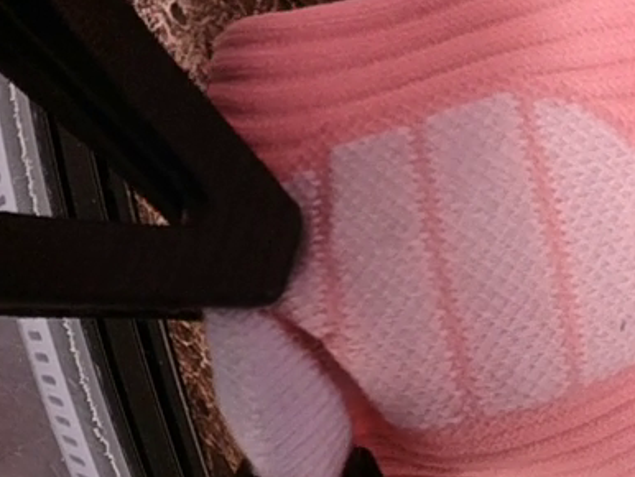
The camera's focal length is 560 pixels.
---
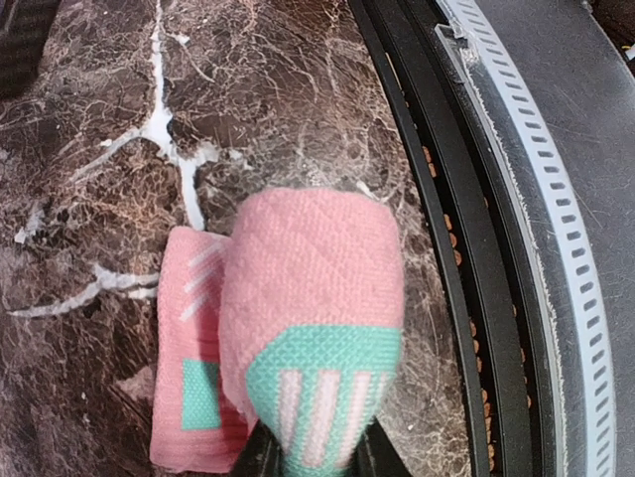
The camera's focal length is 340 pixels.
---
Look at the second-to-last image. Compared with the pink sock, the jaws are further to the left in the image.
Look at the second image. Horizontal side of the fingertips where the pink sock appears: left
